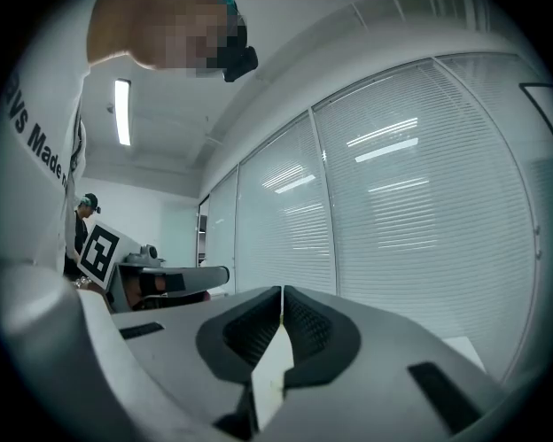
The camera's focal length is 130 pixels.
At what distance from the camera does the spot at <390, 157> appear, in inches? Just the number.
20.0
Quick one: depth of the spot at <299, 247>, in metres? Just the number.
0.847
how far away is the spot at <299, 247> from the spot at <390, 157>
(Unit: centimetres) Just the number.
73.2
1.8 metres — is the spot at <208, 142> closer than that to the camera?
no
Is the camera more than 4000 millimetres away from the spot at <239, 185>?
no
